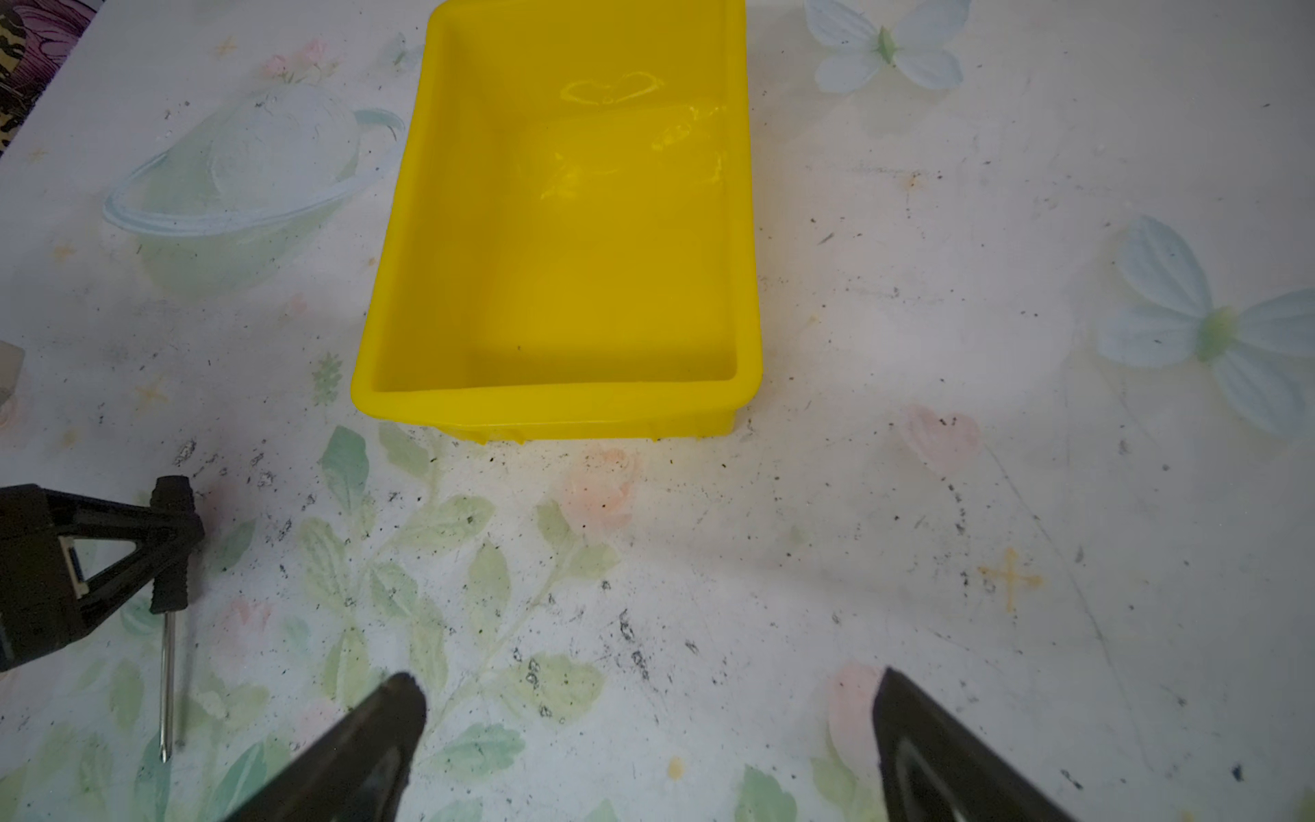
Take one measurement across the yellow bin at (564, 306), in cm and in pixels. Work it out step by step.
Physical size ≈ 17.6 cm
Edge pixels: (390, 220), (752, 220)
Size in the image = 752 - 390 = 362 px
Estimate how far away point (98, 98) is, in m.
0.434
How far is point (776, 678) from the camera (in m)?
0.214
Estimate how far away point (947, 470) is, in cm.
22.6
